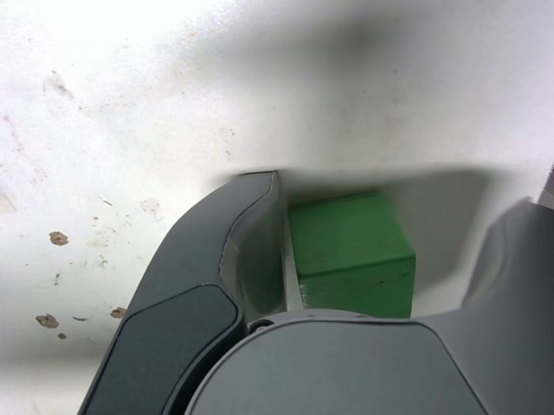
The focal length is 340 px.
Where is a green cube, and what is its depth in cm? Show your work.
Position in the image: (350, 251)
Opposite edges: (296, 268), (413, 250)
Apparent size = √((413 − 296)² + (268 − 250)²) = 118 px
True size ≈ 4.0 cm
Depth = focal length × true size ÷ apparent size = 340 × 4.0 ÷ 118 = 11.5 cm
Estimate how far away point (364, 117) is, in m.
0.123
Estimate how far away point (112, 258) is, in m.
0.158
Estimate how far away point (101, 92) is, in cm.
11.2
